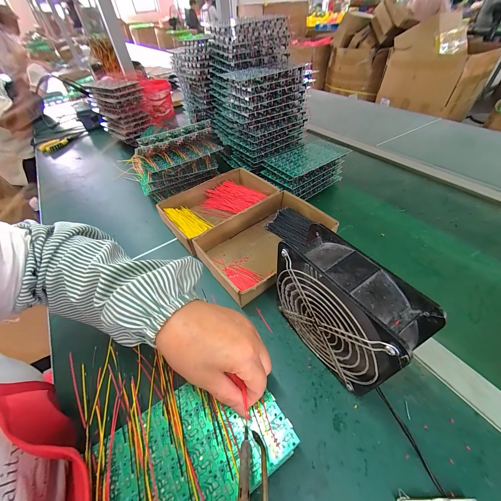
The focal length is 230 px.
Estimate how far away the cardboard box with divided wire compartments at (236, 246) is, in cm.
46.0
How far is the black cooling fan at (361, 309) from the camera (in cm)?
26.1
